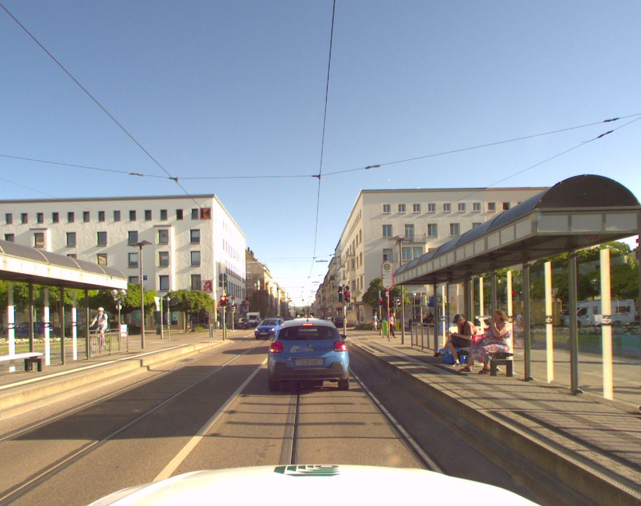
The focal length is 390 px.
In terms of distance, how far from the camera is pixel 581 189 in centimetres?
525

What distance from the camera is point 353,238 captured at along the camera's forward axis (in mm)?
64745

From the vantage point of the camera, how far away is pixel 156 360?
496 inches

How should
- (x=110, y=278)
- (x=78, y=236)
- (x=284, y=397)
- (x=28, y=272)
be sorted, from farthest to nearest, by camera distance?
(x=78, y=236), (x=110, y=278), (x=28, y=272), (x=284, y=397)

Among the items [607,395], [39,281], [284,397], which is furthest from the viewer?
[39,281]

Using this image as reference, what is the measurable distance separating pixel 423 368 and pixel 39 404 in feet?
24.6

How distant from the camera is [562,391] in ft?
20.5

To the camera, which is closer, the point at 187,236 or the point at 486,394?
the point at 486,394

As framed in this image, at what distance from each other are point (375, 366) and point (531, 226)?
6389 millimetres

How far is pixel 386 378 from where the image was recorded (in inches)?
356

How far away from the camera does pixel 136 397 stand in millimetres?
7320

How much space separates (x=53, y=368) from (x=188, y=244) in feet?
146

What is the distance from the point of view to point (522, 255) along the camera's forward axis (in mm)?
7776

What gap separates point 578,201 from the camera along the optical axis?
5.21 meters

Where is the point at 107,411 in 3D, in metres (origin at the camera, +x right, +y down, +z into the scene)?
(-3.62, 2.64, 6.20)

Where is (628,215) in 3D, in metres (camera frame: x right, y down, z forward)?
(3.80, -0.42, 5.22)

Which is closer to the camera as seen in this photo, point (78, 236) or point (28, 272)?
point (28, 272)

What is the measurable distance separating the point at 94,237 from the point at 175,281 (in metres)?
12.4

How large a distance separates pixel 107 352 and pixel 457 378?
12.0m

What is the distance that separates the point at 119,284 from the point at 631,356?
1633cm

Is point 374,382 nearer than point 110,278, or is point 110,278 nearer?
point 374,382

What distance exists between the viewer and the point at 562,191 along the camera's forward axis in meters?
5.24

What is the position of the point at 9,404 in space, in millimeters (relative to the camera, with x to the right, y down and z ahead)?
(-5220, 2487, 6053)
